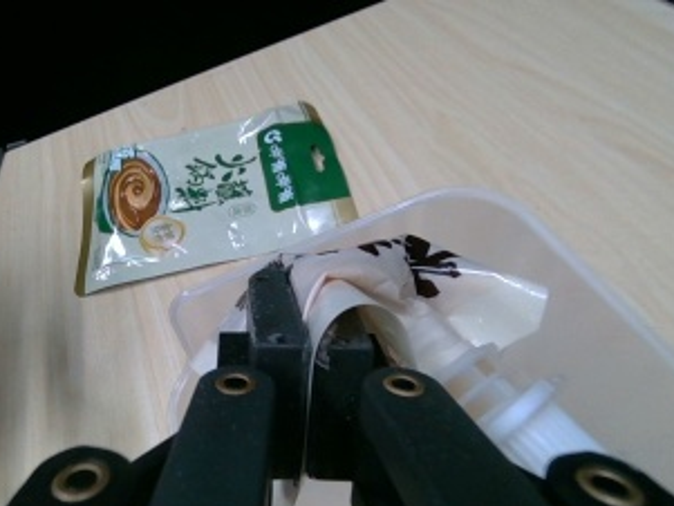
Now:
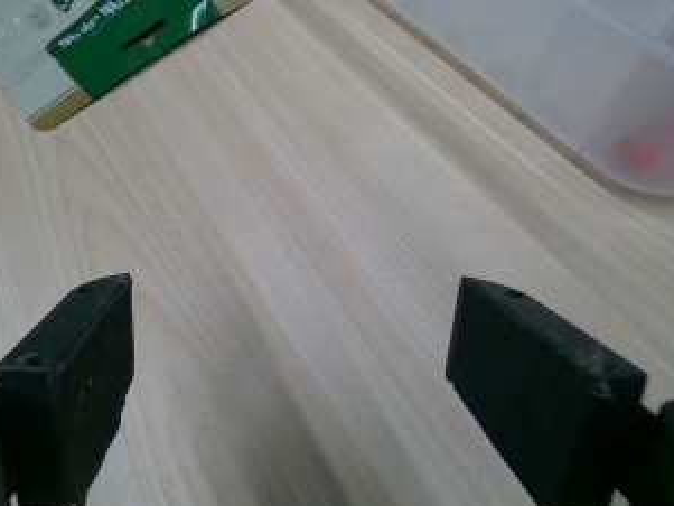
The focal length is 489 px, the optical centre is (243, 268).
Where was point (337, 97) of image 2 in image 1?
out of view
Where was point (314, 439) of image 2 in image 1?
out of view
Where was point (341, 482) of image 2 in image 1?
out of view
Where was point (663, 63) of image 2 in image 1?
out of view
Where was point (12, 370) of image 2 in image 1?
on the gripper
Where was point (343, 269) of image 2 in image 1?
out of view
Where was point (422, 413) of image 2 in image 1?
out of view
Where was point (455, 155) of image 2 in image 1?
out of view
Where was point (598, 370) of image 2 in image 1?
on the gripper
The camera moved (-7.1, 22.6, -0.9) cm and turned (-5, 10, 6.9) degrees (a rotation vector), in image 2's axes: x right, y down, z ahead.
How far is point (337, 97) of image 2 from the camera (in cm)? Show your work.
Same point in image 1: out of view, so can't triangulate
Estimated depth ≈ 19.2 cm
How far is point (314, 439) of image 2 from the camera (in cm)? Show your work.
Same point in image 1: out of view, so can't triangulate
Estimated depth ≈ 13.3 cm
